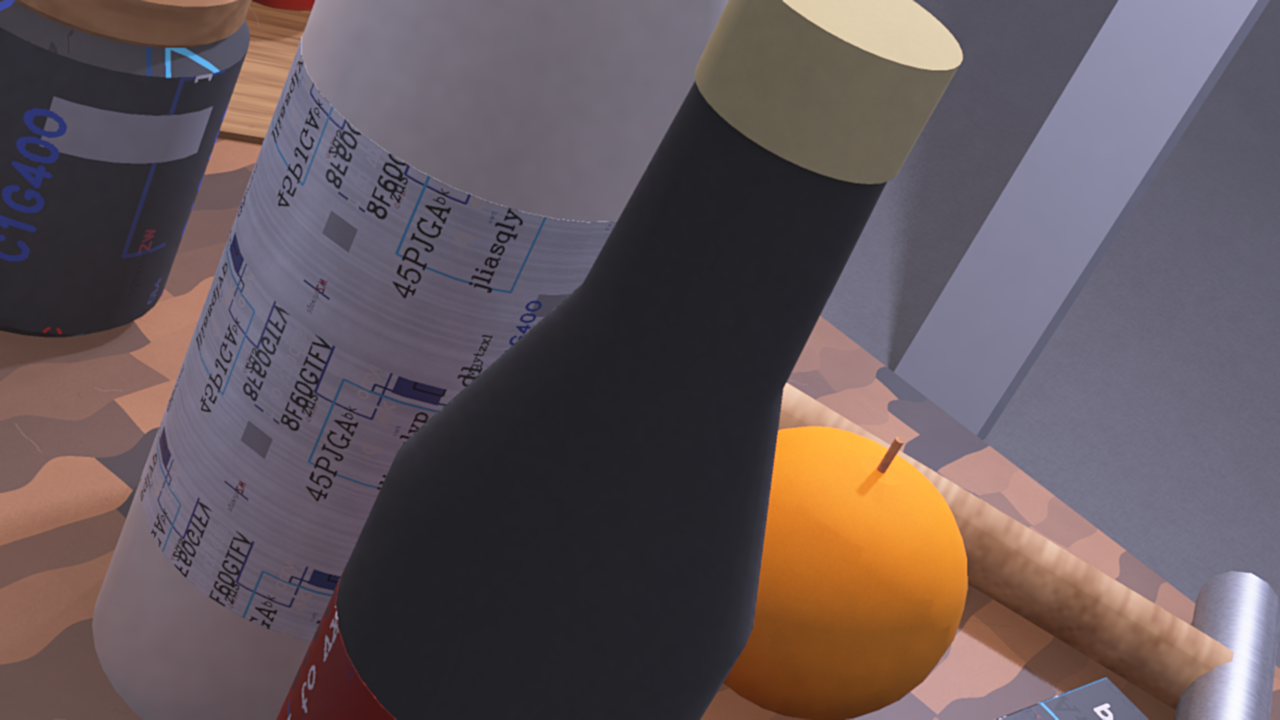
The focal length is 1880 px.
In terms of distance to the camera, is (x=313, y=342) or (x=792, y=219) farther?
(x=313, y=342)

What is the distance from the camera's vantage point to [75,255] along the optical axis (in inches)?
18.83

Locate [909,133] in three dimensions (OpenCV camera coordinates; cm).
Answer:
(3.4, -2.9, 23.7)

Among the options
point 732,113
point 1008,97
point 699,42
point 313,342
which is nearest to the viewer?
point 732,113

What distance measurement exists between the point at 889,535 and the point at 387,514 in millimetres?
216

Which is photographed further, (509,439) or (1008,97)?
(1008,97)

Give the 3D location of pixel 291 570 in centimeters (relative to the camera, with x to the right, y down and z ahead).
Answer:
(-7.0, 4.2, 37.7)

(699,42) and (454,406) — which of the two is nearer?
(454,406)

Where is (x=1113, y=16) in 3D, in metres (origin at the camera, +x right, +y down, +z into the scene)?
(0.461, -0.334, 1.829)

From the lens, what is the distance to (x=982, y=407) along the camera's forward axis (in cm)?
200.0

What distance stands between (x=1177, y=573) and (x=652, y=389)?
6.051 ft

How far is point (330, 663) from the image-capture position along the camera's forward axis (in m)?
0.282

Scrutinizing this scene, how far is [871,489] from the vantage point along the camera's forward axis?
46.9 centimetres

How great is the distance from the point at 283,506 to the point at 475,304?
0.061m

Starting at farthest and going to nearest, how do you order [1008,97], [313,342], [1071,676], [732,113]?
[1008,97], [1071,676], [313,342], [732,113]

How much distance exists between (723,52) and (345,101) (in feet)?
0.385

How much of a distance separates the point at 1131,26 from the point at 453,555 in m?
1.677

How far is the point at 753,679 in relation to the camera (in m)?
0.470

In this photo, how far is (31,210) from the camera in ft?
1.532

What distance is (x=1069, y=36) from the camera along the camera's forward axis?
11.488ft

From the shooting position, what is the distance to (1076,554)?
2.085 ft

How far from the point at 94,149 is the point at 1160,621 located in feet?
1.110

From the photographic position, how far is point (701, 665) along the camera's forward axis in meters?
0.268
